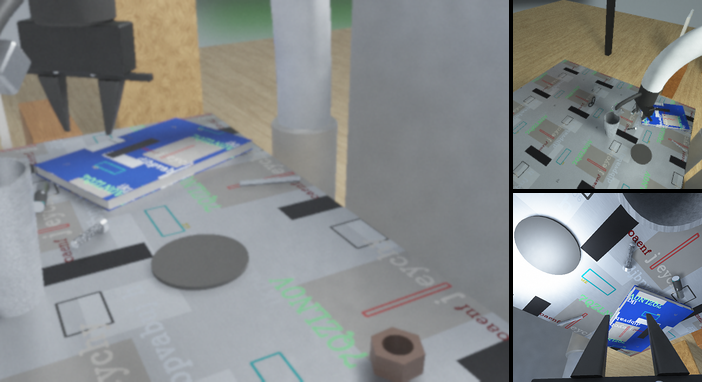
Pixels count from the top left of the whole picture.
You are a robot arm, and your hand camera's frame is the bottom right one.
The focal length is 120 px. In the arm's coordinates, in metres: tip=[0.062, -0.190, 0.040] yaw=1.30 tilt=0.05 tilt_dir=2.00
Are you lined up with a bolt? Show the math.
Bolt: pixel (628, 265)
Going straight down, the gripper lands at: (624, 267)
Offset right in the image ≈ 0.006 m
Offset up in the image ≈ 0.003 m
Image right, in the arm's axes = (cos(yaw), sin(yaw)) = (cos(1.30), sin(1.30)) = (0.267, 0.964)
Image up, in the arm's axes = (-sin(yaw), cos(yaw)) = (-0.964, 0.267)
Move = offset right * image right + offset up * image up = 0.006 * (0.267, 0.964) + 0.003 * (-0.964, 0.267) = (-0.001, 0.007) m
New position = tip + move = (0.062, -0.190) + (-0.001, 0.007) = (0.061, -0.183) m
Length of the move = sqrt((-0.001)^2 + 0.007^2) = 0.007 m
Lined up (within 0.02 m)? 0.007 < 0.02, so yes
